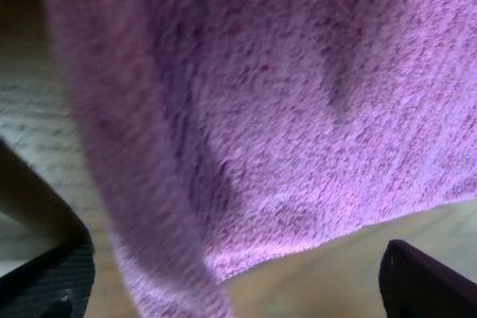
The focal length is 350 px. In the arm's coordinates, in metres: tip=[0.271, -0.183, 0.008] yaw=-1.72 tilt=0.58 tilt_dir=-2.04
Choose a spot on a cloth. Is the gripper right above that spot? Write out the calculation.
Cloth: pixel (311, 80)
Spot straight below the gripper: (202, 217)
Offset right in the image ≈ 0.037 m
Offset up in the image ≈ 0.039 m
Image right, in the arm's axes = (cos(yaw), sin(yaw)) = (cos(-1.72), sin(-1.72)) = (-0.149, -0.989)
Image up, in the arm's axes = (-sin(yaw), cos(yaw)) = (0.989, -0.149)
Move = offset right · image right + offset up · image up = 0.037 · (-0.149, -0.989) + 0.039 · (0.989, -0.149) = (0.033, -0.042) m
Target = tip + move = (0.271, -0.183) + (0.033, -0.042) = (0.304, -0.225) m
Length of the move = √(0.033² + (-0.042)²) = 0.053 m
Lined up (within 0.02 m)? 0.053 ≥ 0.02, so no
